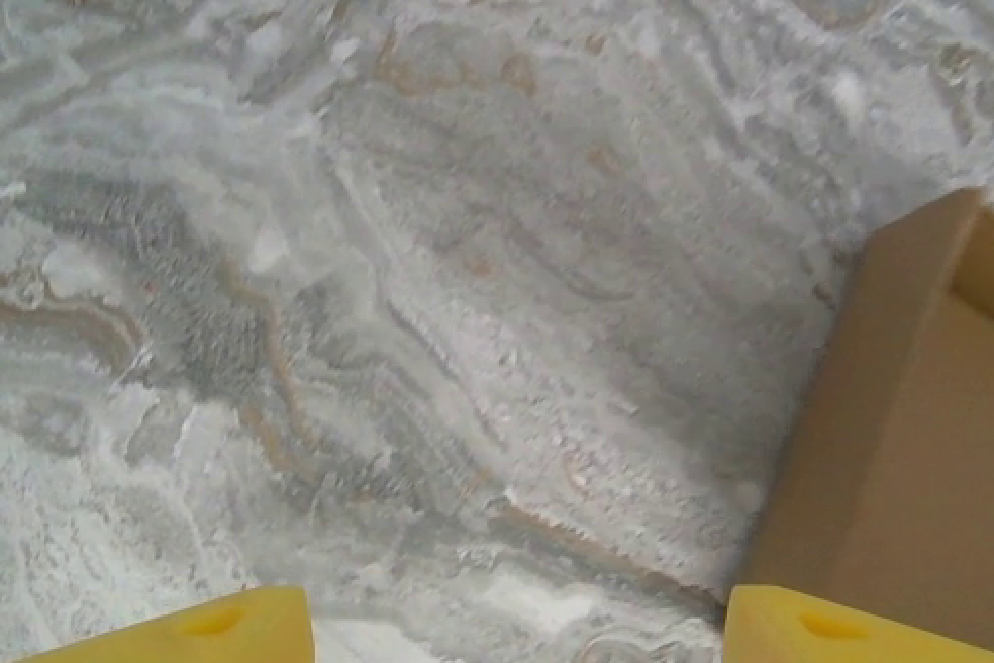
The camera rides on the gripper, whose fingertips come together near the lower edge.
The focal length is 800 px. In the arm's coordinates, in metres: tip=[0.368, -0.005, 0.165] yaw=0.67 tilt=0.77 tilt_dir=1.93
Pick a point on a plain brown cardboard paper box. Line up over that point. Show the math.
Plain brown cardboard paper box: at (956, 498)
Spot straight below the gripper: (373, 588)
Offset right in the image ≈ 0.209 m
Offset up in the image ≈ 0.028 m
Image right, in the arm's axes = (cos(yaw), sin(yaw)) = (cos(0.67), sin(0.67)) = (0.784, 0.621)
Image up, in the arm's axes = (-sin(yaw), cos(yaw)) = (-0.621, 0.784)
Move = offset right · image right + offset up · image up = 0.209 · (0.784, 0.621) + 0.028 · (-0.621, 0.784) = (0.146, 0.152) m
Goal = tip + move = (0.368, -0.005) + (0.146, 0.152) = (0.514, 0.147) m
Length of the move = √(0.146² + 0.152²) = 0.211 m
Lined up before the move (within 0.02 m)? 0.211 ≥ 0.02, so no
